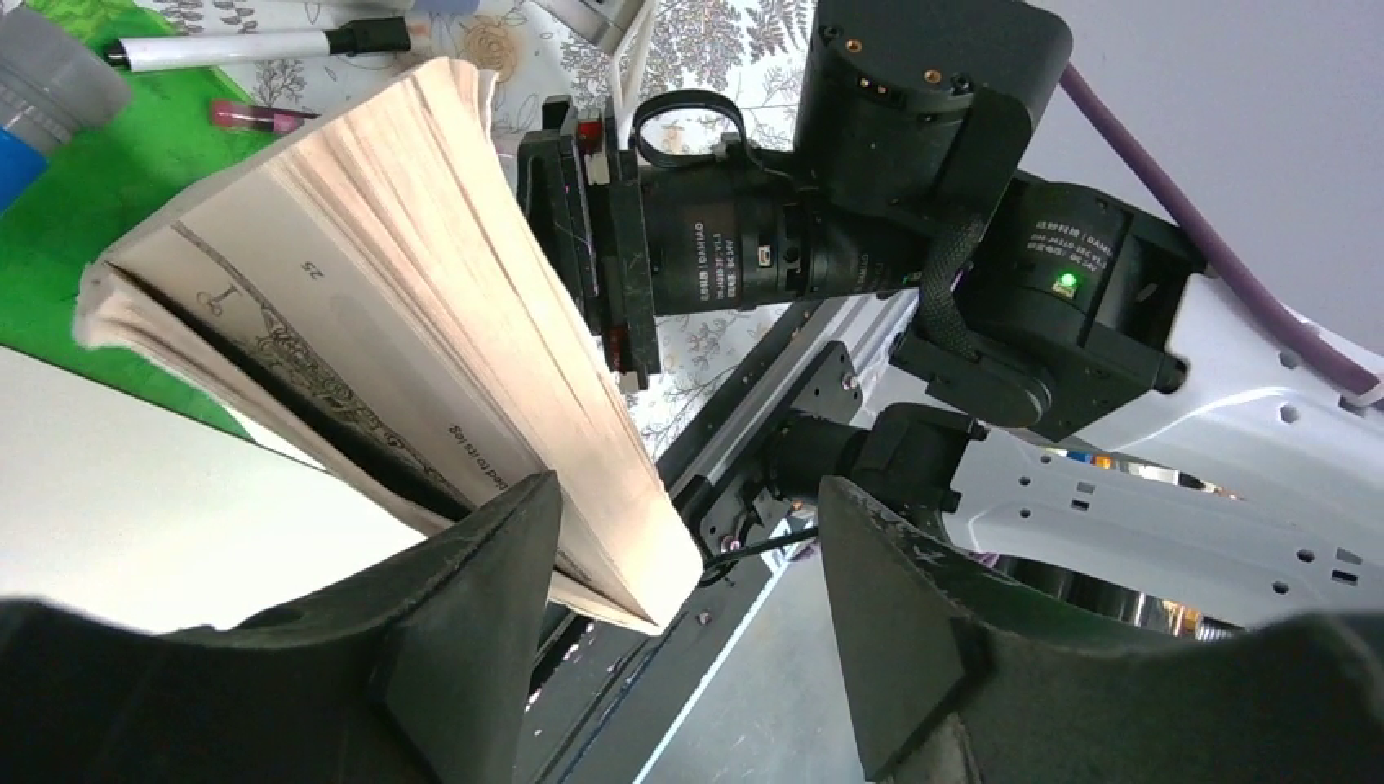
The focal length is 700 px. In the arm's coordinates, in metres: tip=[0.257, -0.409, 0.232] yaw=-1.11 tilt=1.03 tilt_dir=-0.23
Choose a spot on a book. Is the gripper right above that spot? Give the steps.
Book: pixel (333, 285)
Spot straight below the gripper: (623, 471)
Gap right in the picture: about -0.060 m
Gap up in the picture: about 0.042 m
Picture right, in the arm's axes = (cos(yaw), sin(yaw)) = (cos(-1.11), sin(-1.11)) = (0.445, -0.896)
Picture up, in the arm's axes = (-sin(yaw), cos(yaw)) = (0.896, 0.445)
Move = gap right * picture right + gap up * picture up = -0.060 * (0.445, -0.896) + 0.042 * (0.896, 0.445) = (0.011, 0.072) m
New position = tip + move = (0.257, -0.409) + (0.011, 0.072) = (0.268, -0.337) m
Length of the move = sqrt(0.011^2 + 0.072^2) = 0.073 m
Lined up (within 0.02 m)? 0.073 >= 0.02, so no
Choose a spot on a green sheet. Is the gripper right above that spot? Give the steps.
Green sheet: pixel (128, 164)
Spot straight below the gripper: (623, 471)
Gap right in the picture: about -0.058 m
Gap up in the picture: about 0.085 m
Picture right, in the arm's axes = (cos(yaw), sin(yaw)) = (cos(-1.11), sin(-1.11)) = (0.445, -0.896)
Picture up, in the arm's axes = (-sin(yaw), cos(yaw)) = (0.896, 0.445)
Move = gap right * picture right + gap up * picture up = -0.058 * (0.445, -0.896) + 0.085 * (0.896, 0.445) = (0.050, 0.090) m
New position = tip + move = (0.257, -0.409) + (0.050, 0.090) = (0.307, -0.319) m
Length of the move = sqrt(0.050^2 + 0.090^2) = 0.103 m
Lined up (within 0.02 m)? 0.103 >= 0.02, so no
